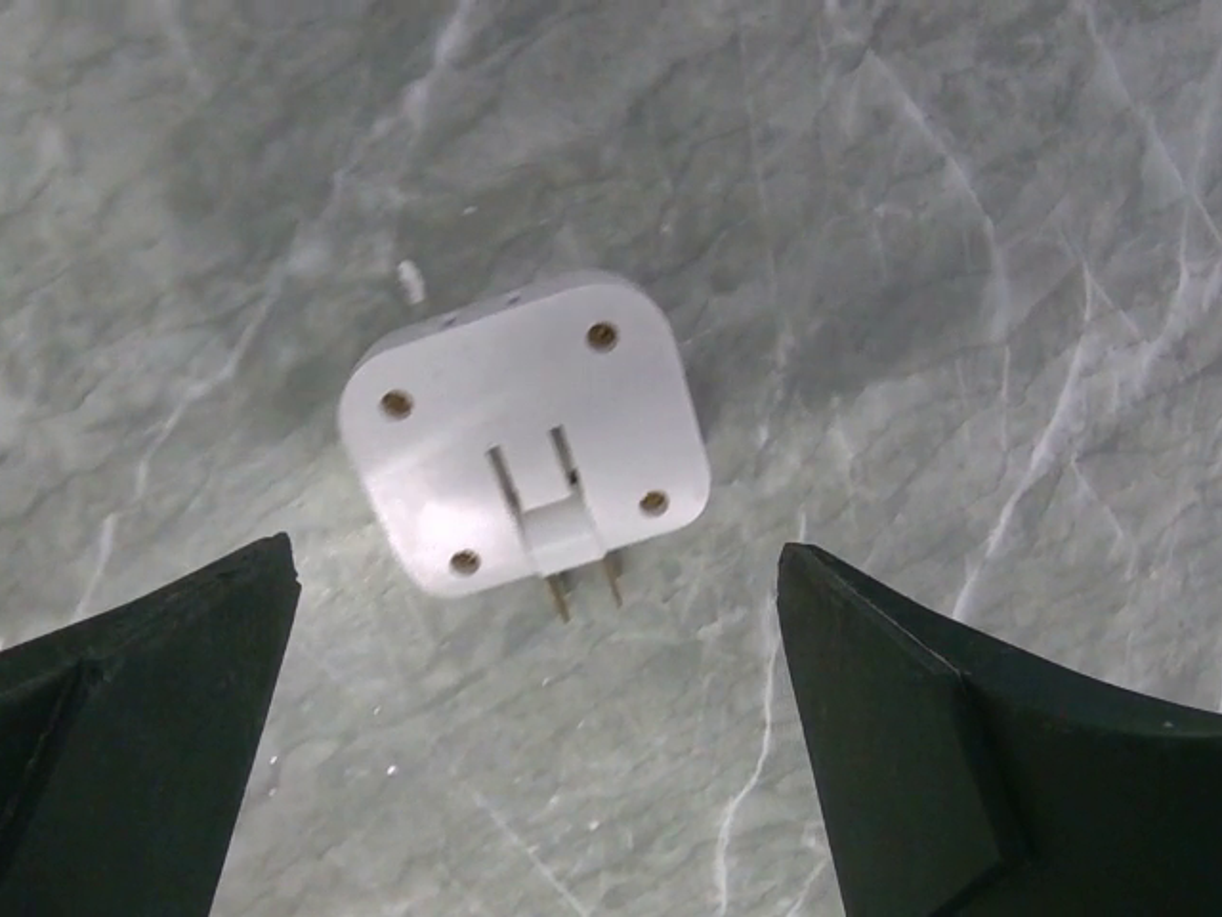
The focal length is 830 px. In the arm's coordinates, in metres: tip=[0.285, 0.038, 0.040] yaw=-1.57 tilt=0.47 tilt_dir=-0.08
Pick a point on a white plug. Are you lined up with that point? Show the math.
White plug: at (526, 432)
Going straight down, the gripper lands at: (538, 512)
Gap right in the picture ≈ -0.002 m
Gap up in the picture ≈ 0.017 m
Picture right, in the arm's axes = (cos(yaw), sin(yaw)) = (cos(-1.57), sin(-1.57)) = (0.001, -1.000)
Picture up, in the arm's axes = (-sin(yaw), cos(yaw)) = (1.000, 0.001)
Move = gap right × picture right + gap up × picture up = -0.002 × (0.001, -1.000) + 0.017 × (1.000, 0.001) = (0.017, 0.002) m
Goal = tip + move = (0.285, 0.038) + (0.017, 0.002) = (0.302, 0.040) m
Distance to move = √(0.017² + 0.002²) = 0.017 m
Lined up (within 0.02 m)? 0.017 < 0.02, so yes
